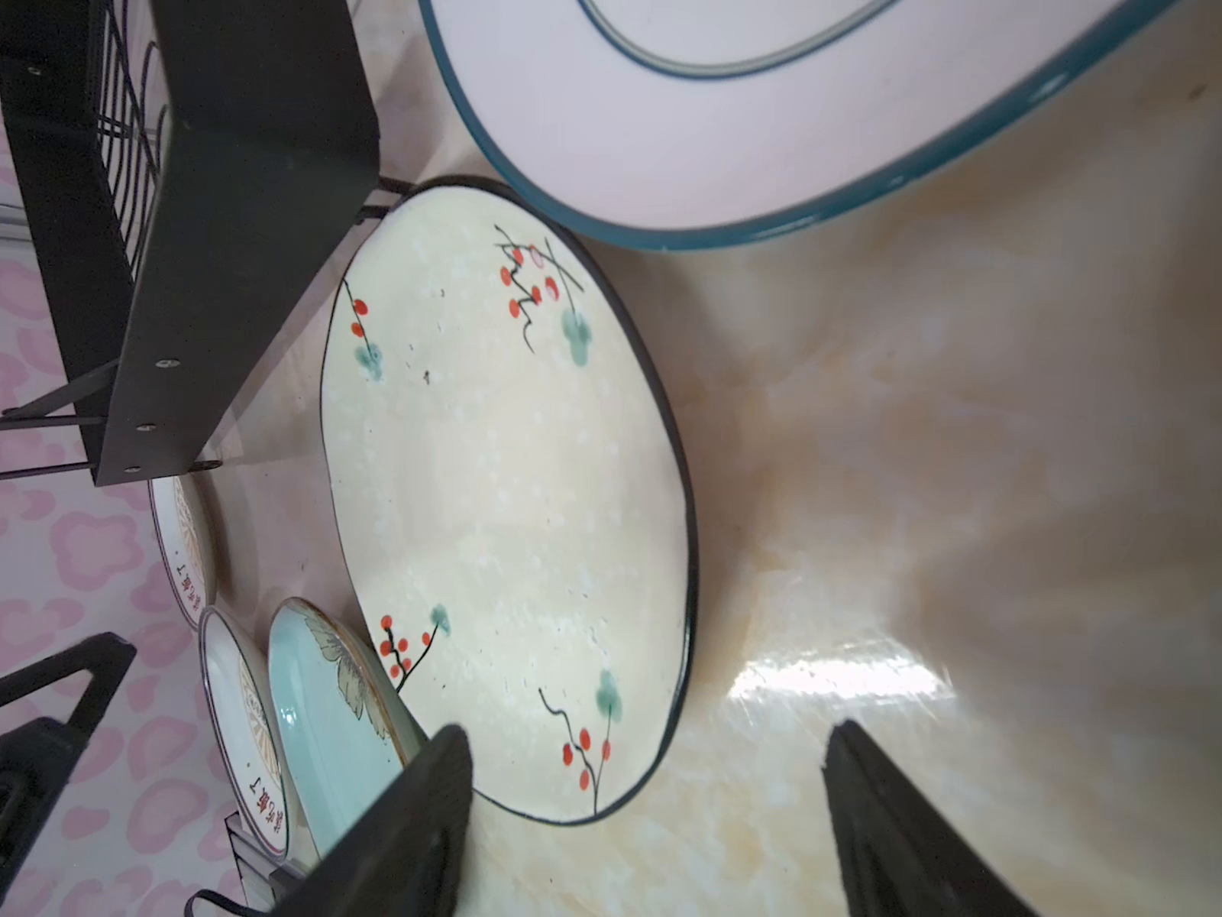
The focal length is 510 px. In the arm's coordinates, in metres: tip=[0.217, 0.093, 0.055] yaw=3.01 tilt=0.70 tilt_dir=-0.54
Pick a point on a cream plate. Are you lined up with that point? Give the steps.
Cream plate: pixel (500, 510)
Spot straight below the gripper: (764, 636)
Offset right in the image ≈ -0.100 m
Offset up in the image ≈ 0.015 m
Image right, in the arm's axes = (cos(yaw), sin(yaw)) = (cos(3.01), sin(3.01)) = (-0.991, 0.131)
Image up, in the arm's axes = (-sin(yaw), cos(yaw)) = (-0.131, -0.991)
Move = offset right × image right + offset up × image up = -0.100 × (-0.991, 0.131) + 0.015 × (-0.131, -0.991) = (0.097, -0.028) m
Goal = tip + move = (0.217, 0.093) + (0.097, -0.028) = (0.314, 0.065) m
Distance to move = √(0.097² + (-0.028)²) = 0.101 m
Lined up (within 0.02 m)? 0.101 ≥ 0.02, so no
